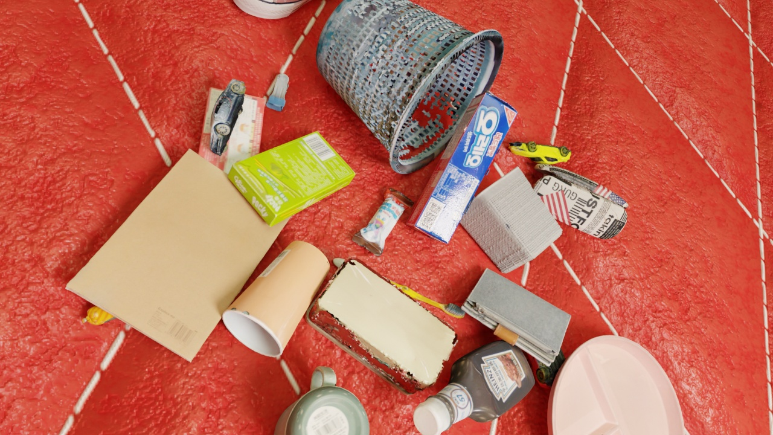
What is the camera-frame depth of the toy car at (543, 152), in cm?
89.7
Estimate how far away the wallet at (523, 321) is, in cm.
72.7
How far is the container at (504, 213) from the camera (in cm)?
78.8
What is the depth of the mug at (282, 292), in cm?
64.2
